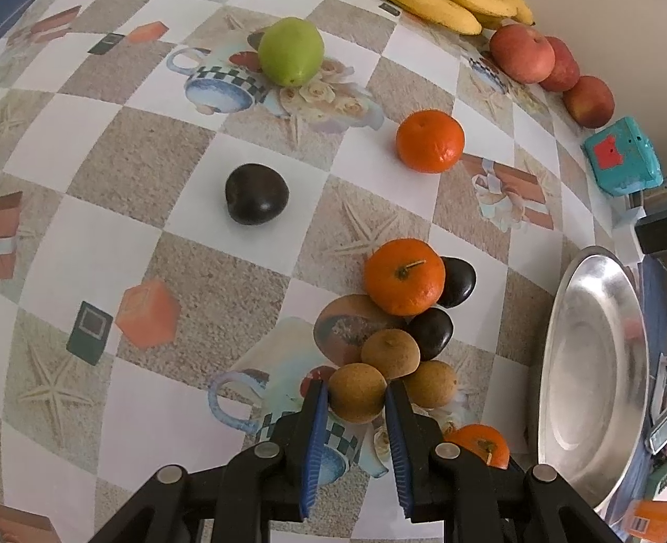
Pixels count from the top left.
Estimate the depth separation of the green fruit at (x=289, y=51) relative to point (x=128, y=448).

Roughly 40 millimeters

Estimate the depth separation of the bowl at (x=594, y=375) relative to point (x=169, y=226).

Roughly 78 millimeters

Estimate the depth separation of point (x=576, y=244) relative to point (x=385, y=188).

Roughly 56 millimeters

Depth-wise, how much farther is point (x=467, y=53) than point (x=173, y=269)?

Roughly 114 millimeters

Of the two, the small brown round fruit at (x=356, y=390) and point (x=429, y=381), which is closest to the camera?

The small brown round fruit at (x=356, y=390)

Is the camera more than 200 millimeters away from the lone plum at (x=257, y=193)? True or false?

False

